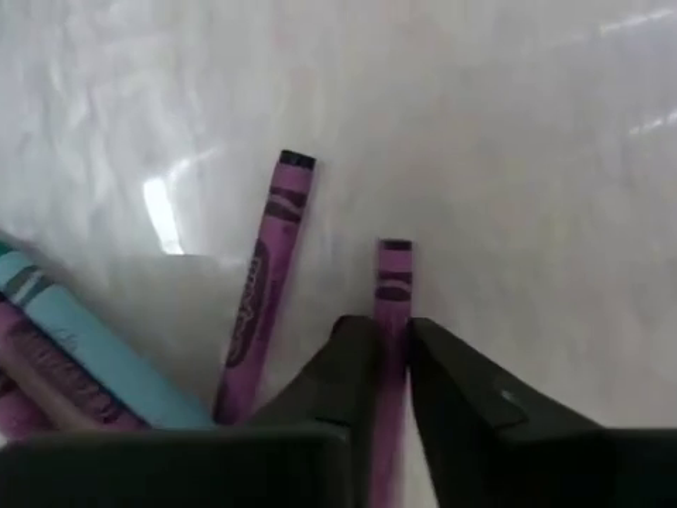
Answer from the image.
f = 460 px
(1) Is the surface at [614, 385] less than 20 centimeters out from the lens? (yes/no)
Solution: yes
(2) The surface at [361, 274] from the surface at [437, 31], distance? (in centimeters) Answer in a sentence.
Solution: Going straight from the surface at [361, 274] to the surface at [437, 31] covers 6.0 centimeters.
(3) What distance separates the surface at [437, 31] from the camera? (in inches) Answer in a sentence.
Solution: The surface at [437, 31] lies at roughly 4.2 inches from the camera.
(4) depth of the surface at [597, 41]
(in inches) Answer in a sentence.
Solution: The depth of the surface at [597, 41] is 4.4 inches.
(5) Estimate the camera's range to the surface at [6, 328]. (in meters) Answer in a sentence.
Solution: The surface at [6, 328] is at a depth of 0.098 meters.
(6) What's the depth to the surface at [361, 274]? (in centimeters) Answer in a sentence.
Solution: Looking through the camera, the surface at [361, 274] is about 11.1 centimeters away.
